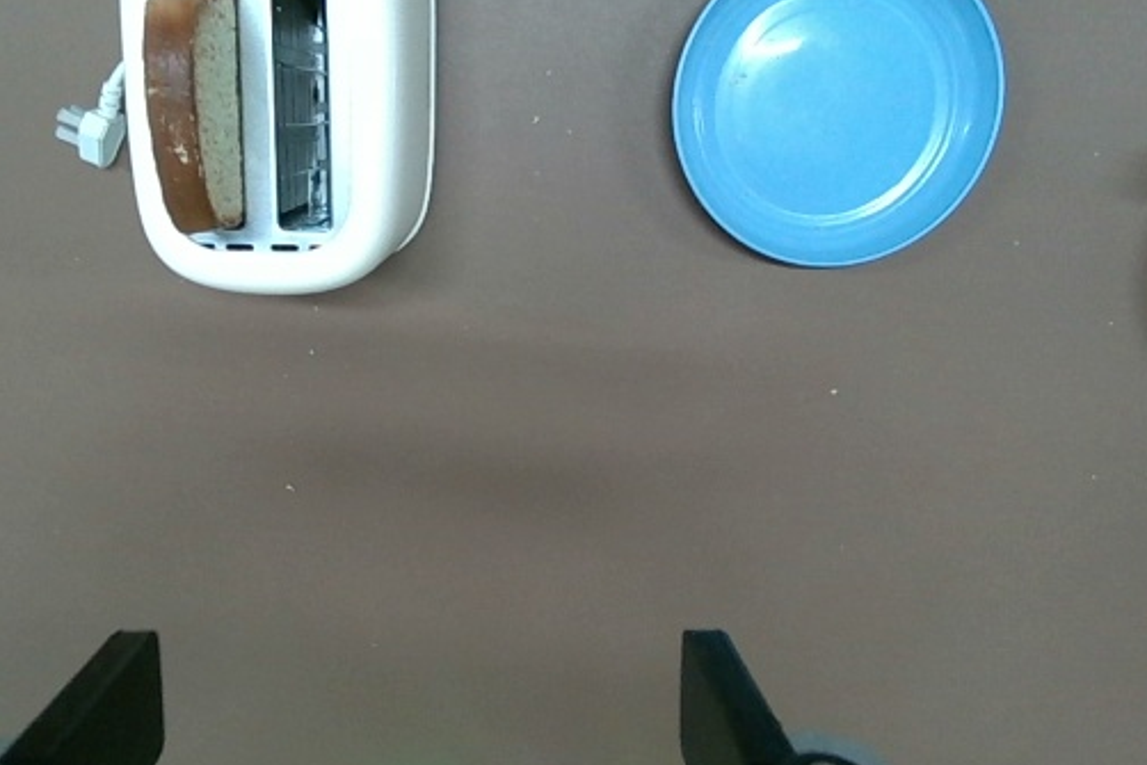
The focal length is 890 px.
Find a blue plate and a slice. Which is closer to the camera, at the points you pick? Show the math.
Blue plate: pixel (841, 76), depth ≈ 54.1 cm
Slice: pixel (190, 21), depth ≈ 33.8 cm
Depths: 33.8 < 54.1
Closer to the camera: slice
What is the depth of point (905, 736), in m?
0.648
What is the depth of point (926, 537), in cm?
61.3
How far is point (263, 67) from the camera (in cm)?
40.3
